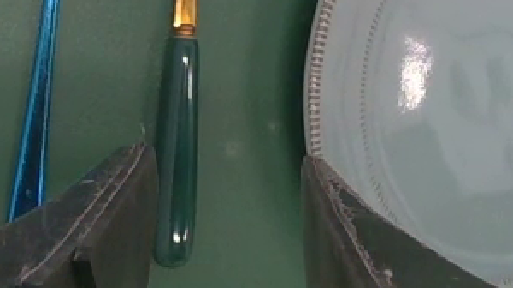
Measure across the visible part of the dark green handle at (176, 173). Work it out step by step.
Physical span ≈ 8.3 cm
Edge pixels: (174, 266), (180, 37)
Span in pixels = √((180 − 174)² + (266 − 37)²) = 229 px
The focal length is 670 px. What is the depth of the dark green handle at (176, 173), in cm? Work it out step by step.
Depth = focal length × physical span ÷ span in pixels = 670 × 8.3 ÷ 229 = 24.3 cm
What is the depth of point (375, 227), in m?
0.099
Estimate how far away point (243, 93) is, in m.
0.256
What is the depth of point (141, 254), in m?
0.128
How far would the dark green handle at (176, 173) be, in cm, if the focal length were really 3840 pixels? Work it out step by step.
Depth = focal length × physical span ÷ span in pixels = 3840 × 8.3 ÷ 229 = 139.2 cm
